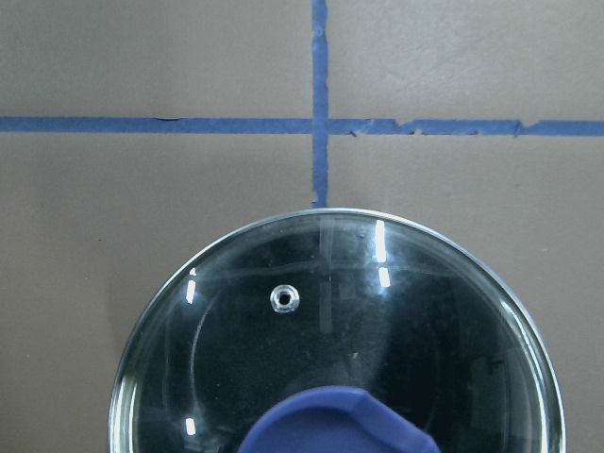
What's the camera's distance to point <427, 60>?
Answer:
28.4 centimeters.
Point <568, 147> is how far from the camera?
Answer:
28.2 centimeters.
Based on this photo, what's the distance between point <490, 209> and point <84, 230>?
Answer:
25.8 centimeters.
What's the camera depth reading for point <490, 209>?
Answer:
27.9 centimeters.
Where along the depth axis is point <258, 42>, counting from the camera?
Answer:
28.5 centimeters.
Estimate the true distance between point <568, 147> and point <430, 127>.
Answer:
9.0 centimeters.
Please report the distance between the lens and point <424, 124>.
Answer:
28.2 centimeters.
